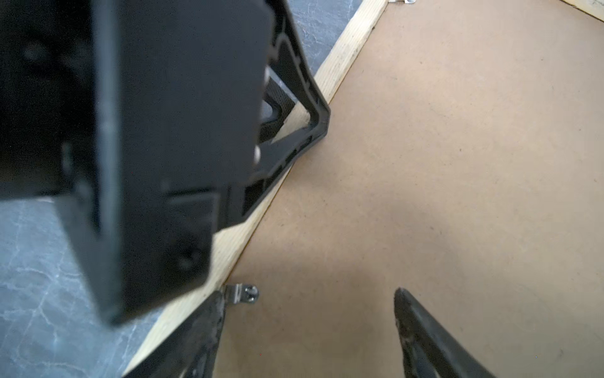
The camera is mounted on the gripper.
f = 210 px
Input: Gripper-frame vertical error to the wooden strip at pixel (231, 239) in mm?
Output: up: 13
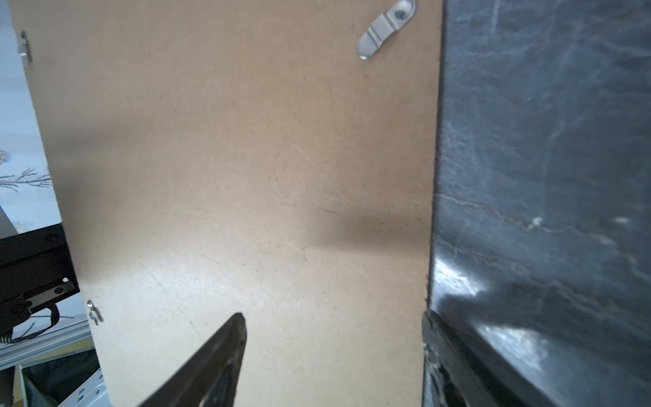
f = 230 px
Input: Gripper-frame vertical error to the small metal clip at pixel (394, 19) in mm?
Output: up: 104
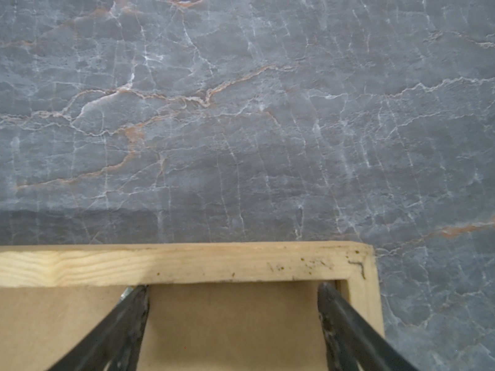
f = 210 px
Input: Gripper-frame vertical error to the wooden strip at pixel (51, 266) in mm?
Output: up: 14
